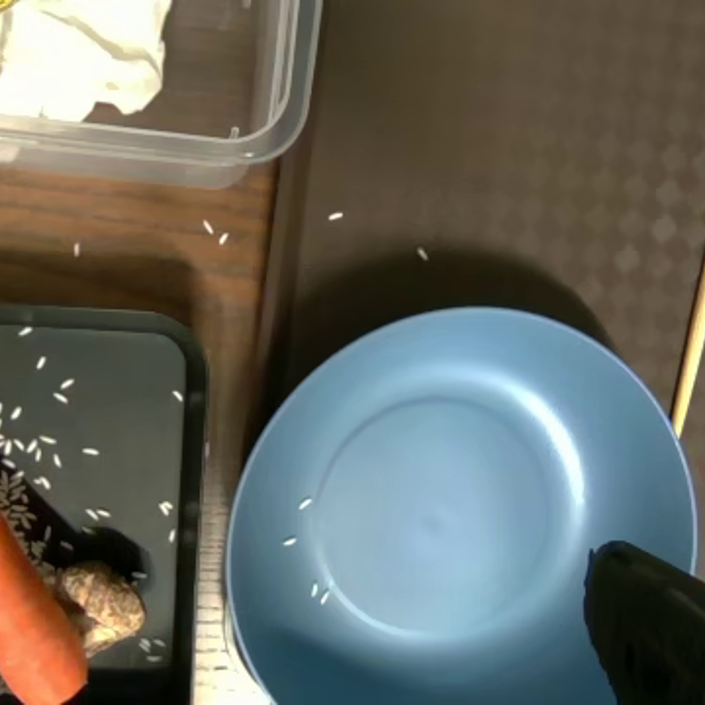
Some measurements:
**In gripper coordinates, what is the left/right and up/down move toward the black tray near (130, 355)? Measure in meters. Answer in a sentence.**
The in-plane displacement from the gripper axis to the black tray near (130, 355) amounts to 0.069m to the left and 0.054m down.

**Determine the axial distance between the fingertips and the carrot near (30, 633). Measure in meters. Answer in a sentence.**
Counting only the direction the gripper points, the carrot near (30, 633) is ahead of the jaw tips by 0.099m.

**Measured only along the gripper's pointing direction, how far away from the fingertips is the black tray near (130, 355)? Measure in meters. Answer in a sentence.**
Depth-wise, along the approach, the black tray near (130, 355) lies in front of the fingers by 0.185m.

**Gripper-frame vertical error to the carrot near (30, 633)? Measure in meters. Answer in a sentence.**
For the arm to point straight at the carrot near (30, 633), its up/down shift in the gripper's own frame is 0.131m down.

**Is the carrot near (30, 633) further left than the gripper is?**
yes

